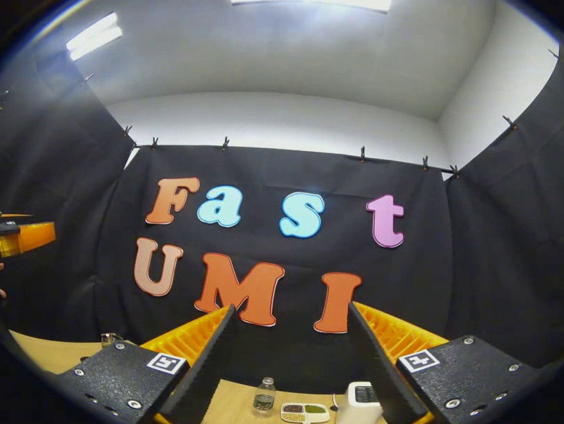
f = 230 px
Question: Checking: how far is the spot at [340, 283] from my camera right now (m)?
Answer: around 0.655 m

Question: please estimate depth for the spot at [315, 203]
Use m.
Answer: around 0.779 m

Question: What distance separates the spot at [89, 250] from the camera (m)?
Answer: around 0.746 m

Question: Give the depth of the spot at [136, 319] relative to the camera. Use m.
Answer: around 0.689 m

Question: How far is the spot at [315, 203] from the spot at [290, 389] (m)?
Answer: around 0.728 m

